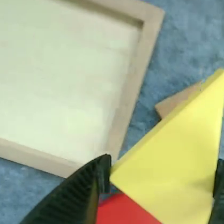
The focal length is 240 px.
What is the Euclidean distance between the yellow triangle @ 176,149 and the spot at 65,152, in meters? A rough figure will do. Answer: 0.09
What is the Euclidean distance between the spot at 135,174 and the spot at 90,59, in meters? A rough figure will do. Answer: 0.08
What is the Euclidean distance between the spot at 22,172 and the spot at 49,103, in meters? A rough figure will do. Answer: 0.06
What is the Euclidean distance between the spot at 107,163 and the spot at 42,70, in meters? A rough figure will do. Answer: 0.08
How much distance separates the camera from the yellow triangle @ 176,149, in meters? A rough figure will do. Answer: 0.11
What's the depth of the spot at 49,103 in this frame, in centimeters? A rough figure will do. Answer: 16
